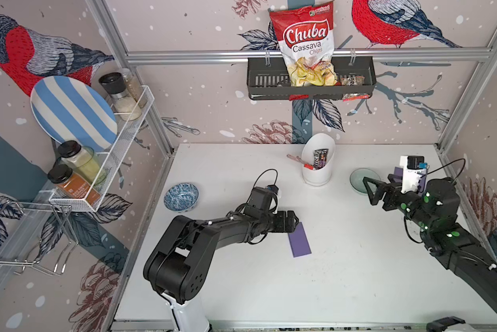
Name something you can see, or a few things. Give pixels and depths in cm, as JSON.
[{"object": "green sauce jar", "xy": [83, 161], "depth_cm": 65.8}, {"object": "blue white striped plate", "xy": [82, 116], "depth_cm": 74.4}, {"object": "small seed spice jar", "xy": [132, 84], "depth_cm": 86.1}, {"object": "black hanging wire basket", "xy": [267, 77], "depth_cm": 96.1}, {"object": "orange sauce jar", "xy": [75, 185], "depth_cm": 62.5}, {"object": "red Chuba chips bag", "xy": [305, 35], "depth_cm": 81.5}]
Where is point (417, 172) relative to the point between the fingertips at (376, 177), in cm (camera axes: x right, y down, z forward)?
6.3, -1.4, -11.4
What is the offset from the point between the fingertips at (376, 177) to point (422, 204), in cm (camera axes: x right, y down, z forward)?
5.4, 5.7, -15.9
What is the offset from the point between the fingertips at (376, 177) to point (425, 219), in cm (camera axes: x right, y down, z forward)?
6.5, 9.2, -15.2
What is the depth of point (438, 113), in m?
1.19
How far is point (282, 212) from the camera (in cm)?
87.7
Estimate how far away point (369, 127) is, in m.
1.23
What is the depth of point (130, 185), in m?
1.02
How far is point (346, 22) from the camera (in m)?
0.91
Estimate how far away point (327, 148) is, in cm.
106.5
